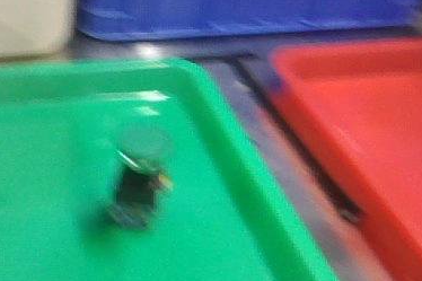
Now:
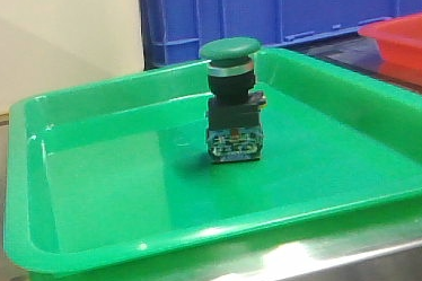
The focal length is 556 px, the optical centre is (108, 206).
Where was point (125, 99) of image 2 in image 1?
[43, 91]
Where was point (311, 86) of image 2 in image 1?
[215, 136]
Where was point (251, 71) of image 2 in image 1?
[156, 165]
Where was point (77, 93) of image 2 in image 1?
out of view
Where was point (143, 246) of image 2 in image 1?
out of view
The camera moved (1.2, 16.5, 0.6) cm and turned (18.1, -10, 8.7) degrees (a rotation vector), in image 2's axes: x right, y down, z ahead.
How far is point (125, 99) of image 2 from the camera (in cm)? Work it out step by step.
Same point in image 1: (43, 91)
Lens distortion: small
Corrected for the turn = (43, 91) rotated by (-18.1, 10, -8.7) degrees = (138, 272)
Parallax in y = 272 - 99 = 173 px
Pixels from centre = 272 - 206 = 66 px
Depth = (focal length × move down - pixels from centre × move ahead) / parallax = (556 × 16.5 - 66 × 0.6) / 173 = (9174 - 39.6) / 173 = 9134.4 / 173 = 52.8 cm
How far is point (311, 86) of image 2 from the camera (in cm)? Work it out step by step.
Same point in image 1: (215, 136)
Lens distortion: small
Corrected for the turn = (215, 136) rotated by (-18.1, 10, -8.7) degrees = (323, 290)
Parallax in y = 290 - 86 = 204 px
Pixels from centre = 290 - 206 = 84 px
Depth = (focal length × move down - pixels from centre × move ahead) / parallax = (556 × 16.5 - 84 × 0.6) / 204 = (9174 - 50.4) / 204 = 9123.6 / 204 = 44.7 cm
